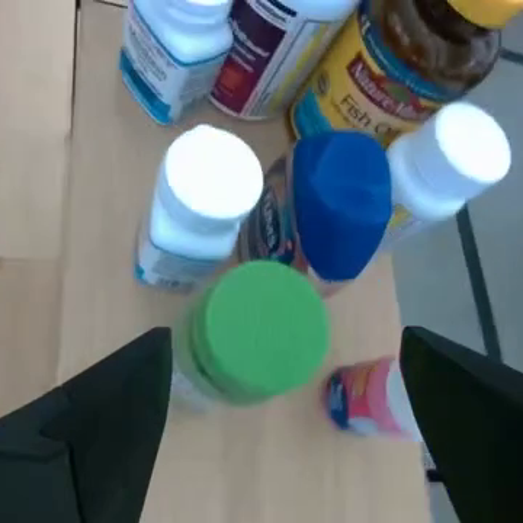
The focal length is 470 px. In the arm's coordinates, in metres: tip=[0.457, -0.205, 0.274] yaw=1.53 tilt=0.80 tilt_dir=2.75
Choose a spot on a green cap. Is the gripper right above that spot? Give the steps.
Green cap: pixel (259, 320)
Spot straight below the gripper: (236, 367)
Offset right in the image ≈ 0.007 m
Offset up in the image ≈ 0.014 m
Image right, in the arm's axes = (cos(yaw), sin(yaw)) = (cos(1.53), sin(1.53)) = (0.041, 0.999)
Image up, in the arm's axes = (-sin(yaw), cos(yaw)) = (-0.999, 0.041)
Move = offset right * image right + offset up * image up = 0.007 * (0.041, 0.999) + 0.014 * (-0.999, 0.041) = (-0.014, 0.008) m
Goal = tip + move = (0.457, -0.205) + (-0.014, 0.008) = (0.443, -0.197) m
Length of the move = sqrt((-0.014)^2 + 0.008^2) = 0.016 m
Lined up (within 0.02 m)? 0.016 < 0.02, so yes
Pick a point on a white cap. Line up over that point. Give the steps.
White cap: pixel (211, 183)
Spot straight below the gripper: (236, 367)
Offset right in the image ≈ -0.005 m
Offset up in the image ≈ 0.070 m
Image right, in the arm's axes = (cos(yaw), sin(yaw)) = (cos(1.53), sin(1.53)) = (0.041, 0.999)
Image up, in the arm's axes = (-sin(yaw), cos(yaw)) = (-0.999, 0.041)
Move = offset right * image right + offset up * image up = -0.005 * (0.041, 0.999) + 0.070 * (-0.999, 0.041) = (-0.070, -0.002) m
Goal = tip + move = (0.457, -0.205) + (-0.070, -0.002) = (0.387, -0.207) m
Length of the move = sqrt((-0.070)^2 + (-0.002)^2) = 0.070 m
Lined up before the move (within 0.02 m)? 0.070 >= 0.02, so no
